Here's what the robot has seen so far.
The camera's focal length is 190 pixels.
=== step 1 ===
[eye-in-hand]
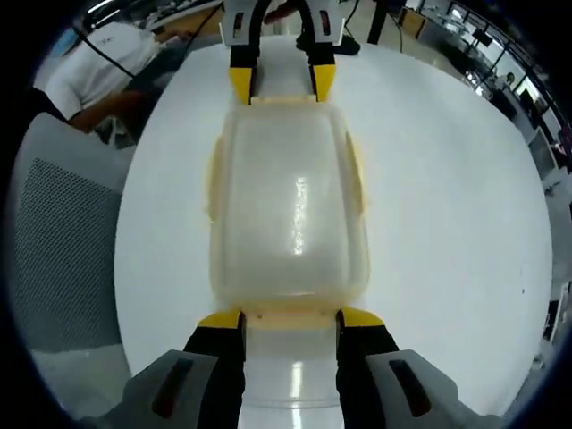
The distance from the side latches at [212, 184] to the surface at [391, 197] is 6.0 in.
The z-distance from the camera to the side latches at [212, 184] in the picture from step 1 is 5.8 in.
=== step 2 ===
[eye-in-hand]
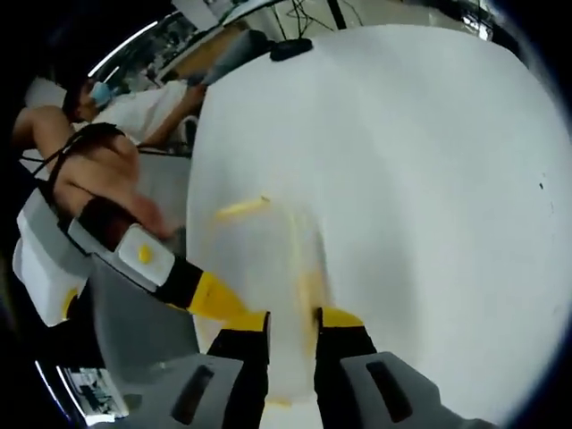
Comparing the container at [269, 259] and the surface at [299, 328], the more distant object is the container at [269, 259].
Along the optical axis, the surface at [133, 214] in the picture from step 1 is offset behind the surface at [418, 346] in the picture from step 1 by 1.2 in.
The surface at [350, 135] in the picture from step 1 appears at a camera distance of 6.3 in.
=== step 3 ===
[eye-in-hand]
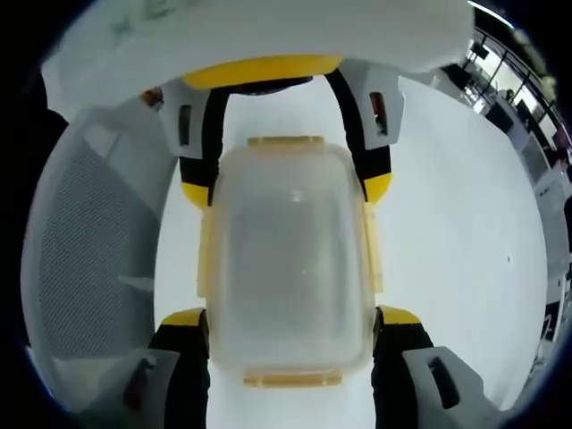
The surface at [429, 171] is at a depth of 8.9 in.
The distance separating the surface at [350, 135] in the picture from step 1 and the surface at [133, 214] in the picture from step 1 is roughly 8.9 in.
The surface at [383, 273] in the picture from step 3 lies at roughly 7.0 in from the camera.
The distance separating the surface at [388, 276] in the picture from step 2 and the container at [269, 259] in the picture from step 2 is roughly 5.3 in.
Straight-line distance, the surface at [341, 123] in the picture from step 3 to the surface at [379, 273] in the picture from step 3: 8.5 in.
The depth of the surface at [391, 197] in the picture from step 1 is 5.7 in.
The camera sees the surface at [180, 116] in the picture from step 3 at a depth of 2.7 in.
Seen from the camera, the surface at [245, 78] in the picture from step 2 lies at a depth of 13.5 in.
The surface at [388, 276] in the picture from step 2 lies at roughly 6.5 in from the camera.
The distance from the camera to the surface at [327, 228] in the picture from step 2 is 7.9 in.
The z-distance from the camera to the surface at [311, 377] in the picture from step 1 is 4.3 in.
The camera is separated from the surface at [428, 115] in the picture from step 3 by 11.0 in.
